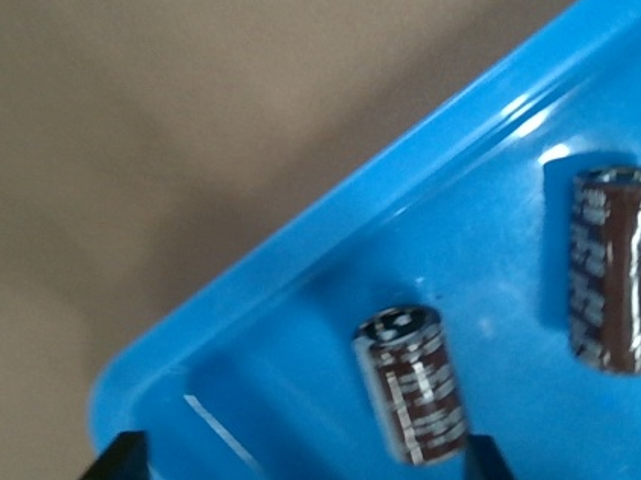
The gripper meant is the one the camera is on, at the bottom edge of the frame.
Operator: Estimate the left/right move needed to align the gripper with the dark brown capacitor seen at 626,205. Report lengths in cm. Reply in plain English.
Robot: To be in line with the dark brown capacitor seen at 626,205, the fingertips should slide 9.2 cm to the right.
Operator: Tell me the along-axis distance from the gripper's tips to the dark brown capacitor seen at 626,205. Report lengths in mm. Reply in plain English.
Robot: Along the gripper's pointing direction, the dark brown capacitor seen at 626,205 lies ahead of the fingertips by 10 mm.
